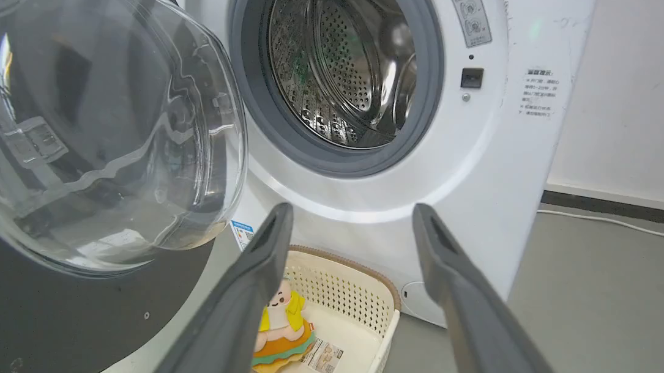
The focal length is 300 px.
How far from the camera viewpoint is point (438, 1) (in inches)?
12.29

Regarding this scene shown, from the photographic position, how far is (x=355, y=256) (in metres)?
0.560

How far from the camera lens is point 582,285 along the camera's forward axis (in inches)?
23.92

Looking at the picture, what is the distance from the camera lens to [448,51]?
1.086 ft

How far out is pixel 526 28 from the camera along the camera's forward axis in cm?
27.0

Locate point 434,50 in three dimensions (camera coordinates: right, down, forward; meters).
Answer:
(0.115, -0.154, 0.336)

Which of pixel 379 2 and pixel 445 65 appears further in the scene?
pixel 379 2

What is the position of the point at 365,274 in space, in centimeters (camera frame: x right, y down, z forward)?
(5.9, 15.9, 53.7)

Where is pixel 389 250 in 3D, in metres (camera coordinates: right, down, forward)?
(0.098, 0.109, 0.507)

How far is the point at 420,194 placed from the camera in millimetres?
438

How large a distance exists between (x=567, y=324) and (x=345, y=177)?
0.521 metres

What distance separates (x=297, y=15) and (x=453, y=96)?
1.756 ft

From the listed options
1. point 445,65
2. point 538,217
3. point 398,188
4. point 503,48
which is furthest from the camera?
point 538,217

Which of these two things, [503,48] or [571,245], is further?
[571,245]

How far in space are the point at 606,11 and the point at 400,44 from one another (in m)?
0.432

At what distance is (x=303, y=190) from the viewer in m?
0.565

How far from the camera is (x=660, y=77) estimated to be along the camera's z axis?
0.588m

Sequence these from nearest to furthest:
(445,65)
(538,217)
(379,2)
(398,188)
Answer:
(445,65)
(398,188)
(379,2)
(538,217)

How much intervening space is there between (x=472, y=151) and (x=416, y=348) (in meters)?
0.397

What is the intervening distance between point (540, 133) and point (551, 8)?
0.118 m

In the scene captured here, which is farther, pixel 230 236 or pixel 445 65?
pixel 230 236

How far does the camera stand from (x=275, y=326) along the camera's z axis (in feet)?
1.686

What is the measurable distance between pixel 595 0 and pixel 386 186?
310 mm
